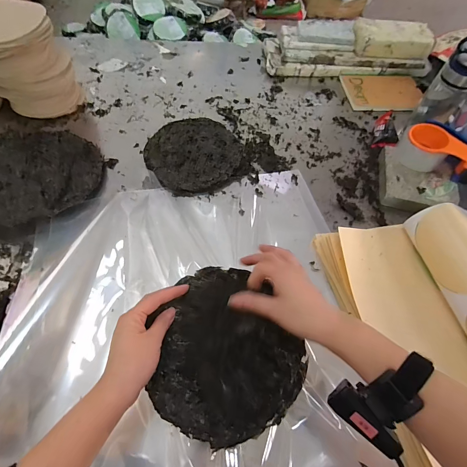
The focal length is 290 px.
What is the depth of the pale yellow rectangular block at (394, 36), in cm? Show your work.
Opposite edges: (354, 36), (434, 42)
True span ≈ 21.7 cm
Span in the image = √((434 - 354)² + (42 - 36)²) = 80 px
Depth = focal length × true span / span in the image = 290 × 21.7 / 80 = 78.7 cm
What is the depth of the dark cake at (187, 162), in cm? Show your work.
Opposite edges: (143, 157), (243, 157)
True span ≈ 21.2 cm
Span in the image = 243 - 143 = 100 px
Depth = focal length × true span / span in the image = 290 × 21.2 / 100 = 61.5 cm
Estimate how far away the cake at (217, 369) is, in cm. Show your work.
Opposite edges: (217, 266), (217, 450)
True span ≈ 22.2 cm
Span in the image = 450 - 266 = 184 px
Depth = focal length × true span / span in the image = 290 × 22.2 / 184 = 35.0 cm
